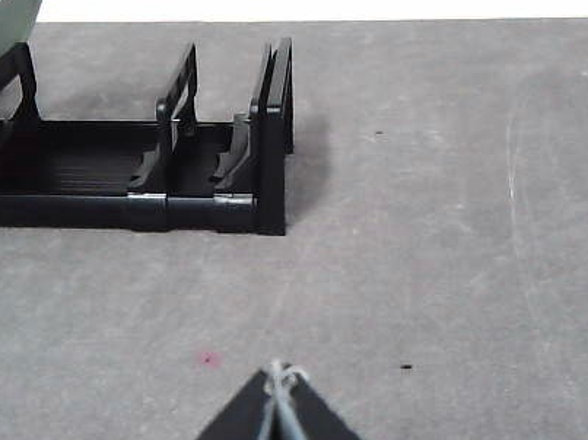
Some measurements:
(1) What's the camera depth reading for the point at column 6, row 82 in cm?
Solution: 41.7 centimetres
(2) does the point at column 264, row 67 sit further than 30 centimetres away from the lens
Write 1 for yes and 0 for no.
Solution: 1
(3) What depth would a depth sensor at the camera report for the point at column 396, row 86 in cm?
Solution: 56.5 centimetres
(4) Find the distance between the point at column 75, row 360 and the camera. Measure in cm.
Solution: 29.3 centimetres
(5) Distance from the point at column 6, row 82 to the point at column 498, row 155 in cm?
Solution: 32.5 centimetres
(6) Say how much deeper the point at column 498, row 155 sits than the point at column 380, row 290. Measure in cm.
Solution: 12.3 centimetres
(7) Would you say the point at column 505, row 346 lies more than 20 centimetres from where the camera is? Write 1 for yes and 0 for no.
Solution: 1
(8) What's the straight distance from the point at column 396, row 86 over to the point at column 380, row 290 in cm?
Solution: 27.9 centimetres
